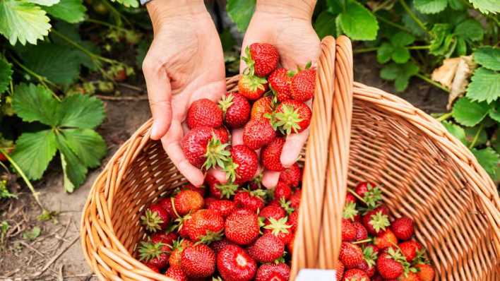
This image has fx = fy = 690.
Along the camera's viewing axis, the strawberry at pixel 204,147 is 610 millimetres out.
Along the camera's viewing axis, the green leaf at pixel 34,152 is 763 millimetres out.
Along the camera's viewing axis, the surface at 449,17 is 807 millimetres out.
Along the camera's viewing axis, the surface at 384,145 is 694 millimetres out.
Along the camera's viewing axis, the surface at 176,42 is 635 millimetres out.
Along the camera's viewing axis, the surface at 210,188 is 682 millimetres out.
